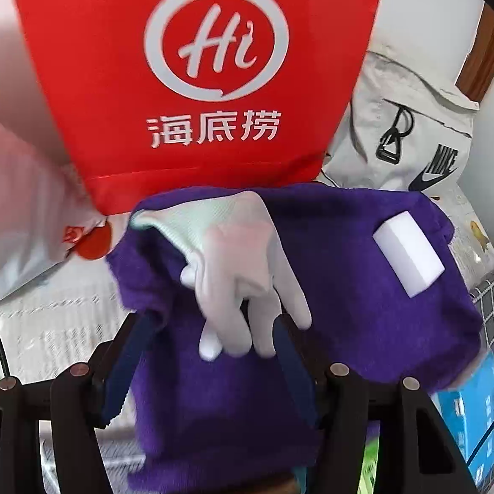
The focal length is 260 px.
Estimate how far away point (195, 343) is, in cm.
18.0
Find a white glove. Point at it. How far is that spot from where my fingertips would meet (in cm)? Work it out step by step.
Where the fingertips would meet: pixel (208, 319), depth ≈ 13.1 cm
White glove: pixel (228, 241), depth ≈ 17.1 cm
Ahead = object depth − fingertip depth = 17.1 − 13.1 = 4.0 cm
Right of the fingertips ≈ 1.4 cm
Down from the fingertips ≈ -4.1 cm
Distance = √(ahead² + right² + down²) = √(4.0² + 1.4² + (-4.1)²) = 5.9 cm
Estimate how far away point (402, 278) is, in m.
0.212
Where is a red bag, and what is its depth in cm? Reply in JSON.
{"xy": [179, 71], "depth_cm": 12.8}
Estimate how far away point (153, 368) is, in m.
0.149
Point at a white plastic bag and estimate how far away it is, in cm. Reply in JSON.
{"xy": [7, 211], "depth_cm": 14.1}
